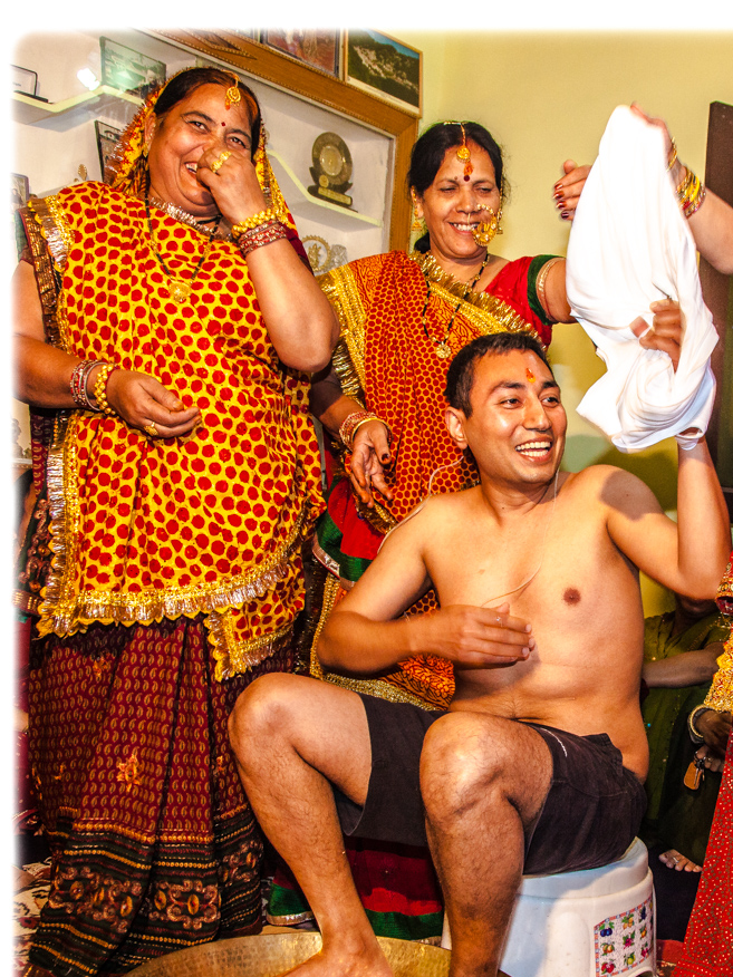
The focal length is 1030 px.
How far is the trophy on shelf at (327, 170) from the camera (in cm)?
396.1
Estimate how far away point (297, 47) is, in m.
3.754
